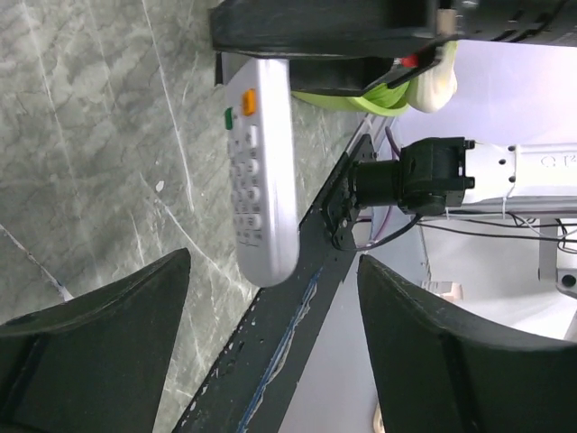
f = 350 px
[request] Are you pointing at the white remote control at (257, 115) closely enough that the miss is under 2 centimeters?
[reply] no
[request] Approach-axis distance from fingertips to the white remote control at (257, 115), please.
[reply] 39 millimeters
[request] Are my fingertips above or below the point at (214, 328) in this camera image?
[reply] above
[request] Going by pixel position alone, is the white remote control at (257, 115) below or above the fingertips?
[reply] above
